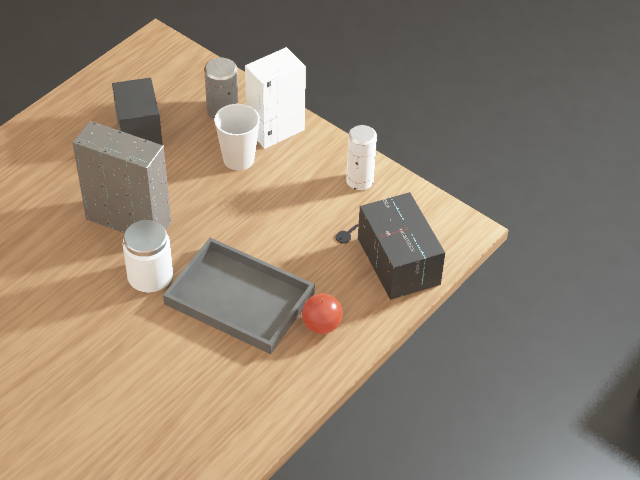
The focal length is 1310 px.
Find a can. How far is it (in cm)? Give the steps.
Position in the image: (220, 85)
Edge pixels: (220, 58), (223, 106)
Size in the image = sqrt((223 - 220)^2 + (106 - 58)^2) = 48 px
True size ≈ 9.6 cm
Distance = focal length * true size / size in the image = 1310 * 9.6 / 48 = 262.0 cm
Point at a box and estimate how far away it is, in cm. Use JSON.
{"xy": [121, 178], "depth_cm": 236.6}
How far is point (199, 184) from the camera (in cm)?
257.4
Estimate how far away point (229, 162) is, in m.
2.586
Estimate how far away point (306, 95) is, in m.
4.083
